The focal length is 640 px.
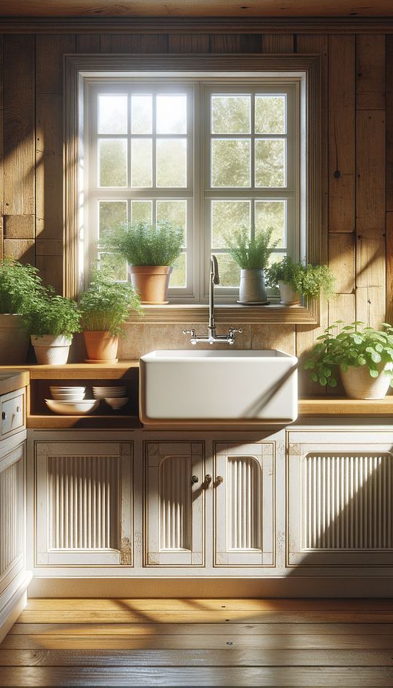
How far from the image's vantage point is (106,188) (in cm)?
328

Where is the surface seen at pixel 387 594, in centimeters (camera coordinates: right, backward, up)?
(81, -270, -107)

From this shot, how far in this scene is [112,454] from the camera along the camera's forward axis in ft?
8.69

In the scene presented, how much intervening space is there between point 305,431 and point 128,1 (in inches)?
81.1

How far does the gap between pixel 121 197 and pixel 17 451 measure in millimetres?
1441

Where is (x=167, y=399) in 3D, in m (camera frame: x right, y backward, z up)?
(-0.11, -2.42, -0.21)

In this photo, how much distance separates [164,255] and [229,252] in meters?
0.35

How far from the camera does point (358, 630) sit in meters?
2.40

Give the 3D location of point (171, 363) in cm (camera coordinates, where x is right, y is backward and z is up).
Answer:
(-9, -241, -7)

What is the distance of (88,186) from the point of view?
327 cm

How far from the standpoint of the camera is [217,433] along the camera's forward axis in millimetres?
2660

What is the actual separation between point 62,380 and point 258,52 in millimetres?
1805

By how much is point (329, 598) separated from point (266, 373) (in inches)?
41.7

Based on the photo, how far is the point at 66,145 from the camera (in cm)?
306

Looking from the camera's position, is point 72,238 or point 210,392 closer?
point 210,392

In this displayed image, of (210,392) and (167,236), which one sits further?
(167,236)

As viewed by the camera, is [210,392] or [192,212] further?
[192,212]

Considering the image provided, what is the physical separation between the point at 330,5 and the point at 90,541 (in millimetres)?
2602

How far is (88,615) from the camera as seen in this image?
252 cm

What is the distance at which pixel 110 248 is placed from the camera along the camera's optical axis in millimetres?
3218

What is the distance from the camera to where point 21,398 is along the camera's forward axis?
2593 mm
